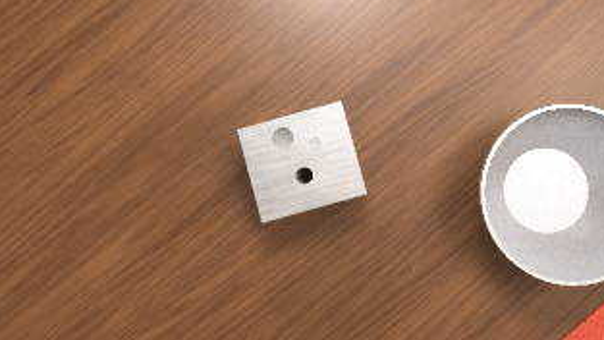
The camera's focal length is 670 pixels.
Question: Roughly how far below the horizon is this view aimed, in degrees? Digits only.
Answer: 86

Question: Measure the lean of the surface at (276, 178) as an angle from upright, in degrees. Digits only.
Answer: 90

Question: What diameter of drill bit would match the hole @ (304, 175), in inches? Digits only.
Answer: 0.5

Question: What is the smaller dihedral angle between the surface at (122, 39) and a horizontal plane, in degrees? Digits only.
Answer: 0

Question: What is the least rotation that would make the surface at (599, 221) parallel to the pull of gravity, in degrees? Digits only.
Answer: 39

